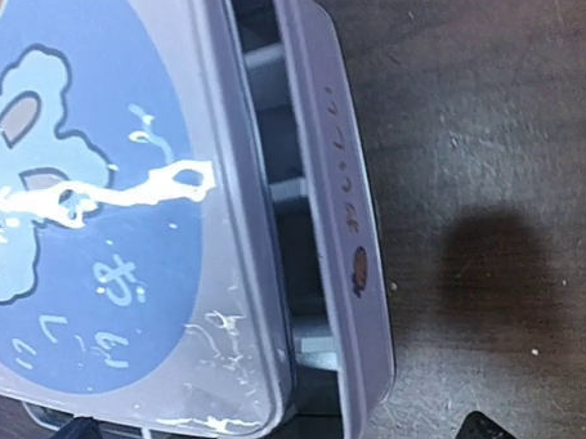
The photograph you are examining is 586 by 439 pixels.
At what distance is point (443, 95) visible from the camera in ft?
0.507

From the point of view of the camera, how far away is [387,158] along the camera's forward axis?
164mm

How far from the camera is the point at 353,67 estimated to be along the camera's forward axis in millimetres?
170

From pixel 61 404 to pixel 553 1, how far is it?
0.243m

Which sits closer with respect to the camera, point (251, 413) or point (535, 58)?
point (251, 413)

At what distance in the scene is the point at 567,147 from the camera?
0.134 meters

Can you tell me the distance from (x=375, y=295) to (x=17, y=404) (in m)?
0.311

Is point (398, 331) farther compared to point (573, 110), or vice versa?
point (398, 331)

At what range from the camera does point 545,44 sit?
13.7cm

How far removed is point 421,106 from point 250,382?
0.381ft

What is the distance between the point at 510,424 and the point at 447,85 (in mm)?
133

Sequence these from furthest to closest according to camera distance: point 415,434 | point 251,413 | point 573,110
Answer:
point 415,434
point 573,110
point 251,413

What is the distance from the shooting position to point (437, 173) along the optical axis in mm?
157

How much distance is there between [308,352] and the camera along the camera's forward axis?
116 millimetres

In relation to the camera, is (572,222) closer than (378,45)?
Yes

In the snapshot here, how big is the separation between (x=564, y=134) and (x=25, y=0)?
0.174 metres

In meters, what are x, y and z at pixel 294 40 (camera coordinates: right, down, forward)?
(0.001, -0.051, 0.118)

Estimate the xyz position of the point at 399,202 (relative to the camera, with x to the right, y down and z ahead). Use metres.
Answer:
(0.041, -0.006, 0.163)

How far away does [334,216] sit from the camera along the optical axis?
11.6cm

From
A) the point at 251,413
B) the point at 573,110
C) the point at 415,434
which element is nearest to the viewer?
the point at 251,413

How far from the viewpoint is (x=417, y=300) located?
0.161 metres

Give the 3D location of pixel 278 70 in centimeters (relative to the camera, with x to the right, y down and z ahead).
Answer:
(-0.4, -4.3, 12.1)
